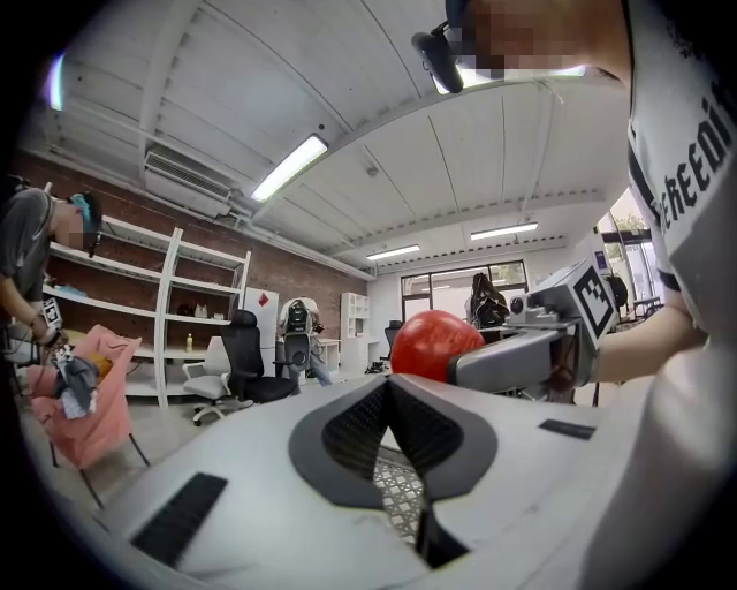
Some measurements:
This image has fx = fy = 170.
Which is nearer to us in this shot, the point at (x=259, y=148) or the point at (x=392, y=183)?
the point at (x=259, y=148)
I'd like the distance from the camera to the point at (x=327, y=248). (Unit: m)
Roughly 3.85 m.
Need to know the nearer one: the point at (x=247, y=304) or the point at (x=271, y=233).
The point at (x=247, y=304) is the nearer one.
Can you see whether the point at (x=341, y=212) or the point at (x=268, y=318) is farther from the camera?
Farther: the point at (x=341, y=212)
